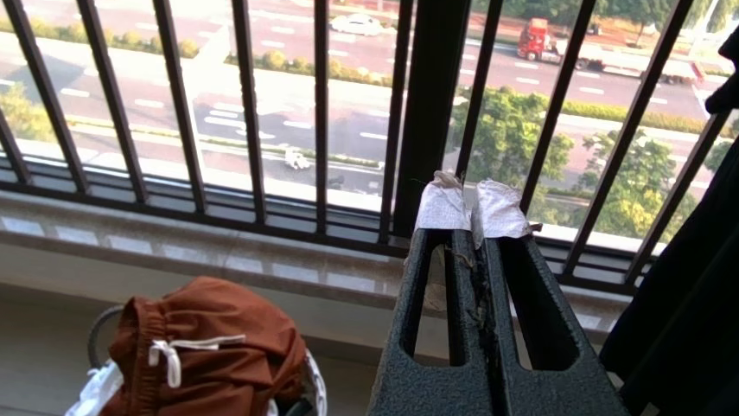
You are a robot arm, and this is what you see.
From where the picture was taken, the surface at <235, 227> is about 1.196 metres away.
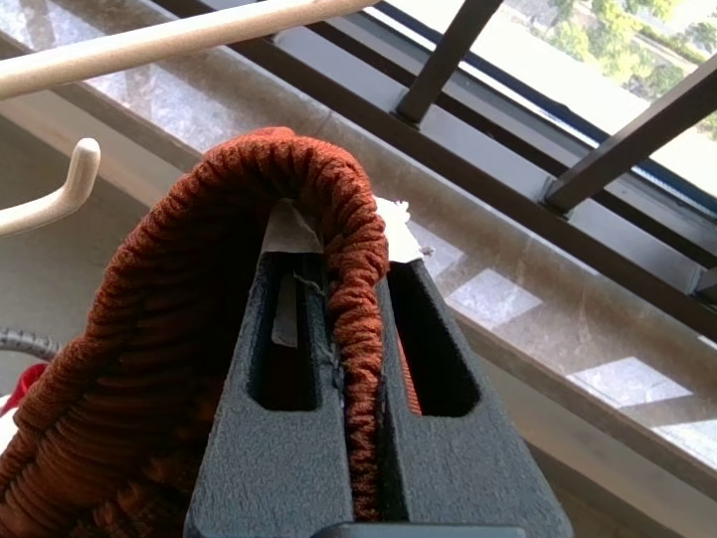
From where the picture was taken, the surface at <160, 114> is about 0.499 metres away.
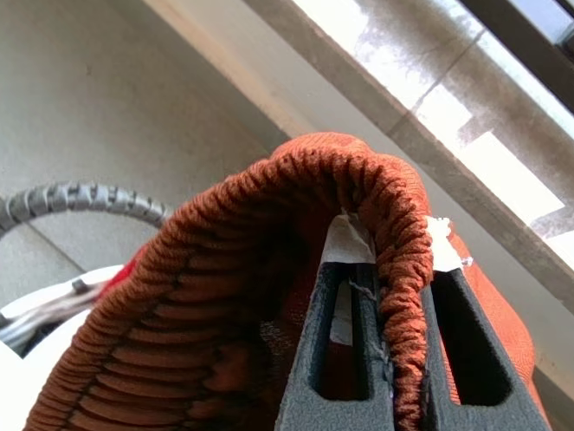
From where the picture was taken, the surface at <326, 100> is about 0.497 metres away.
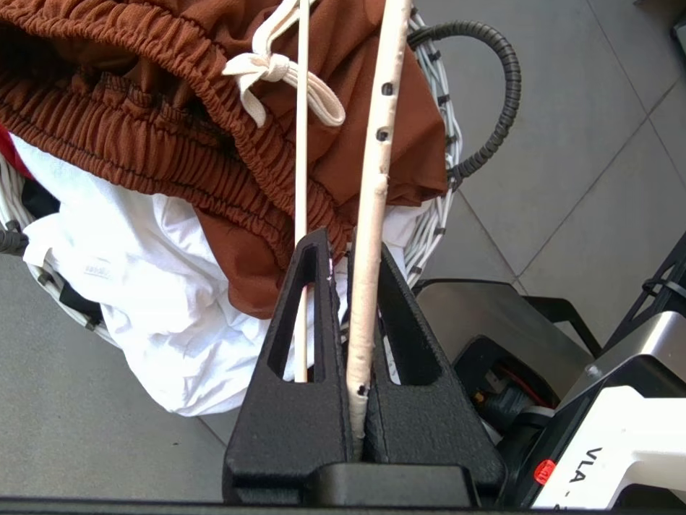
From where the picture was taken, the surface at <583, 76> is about 1.107 metres away.
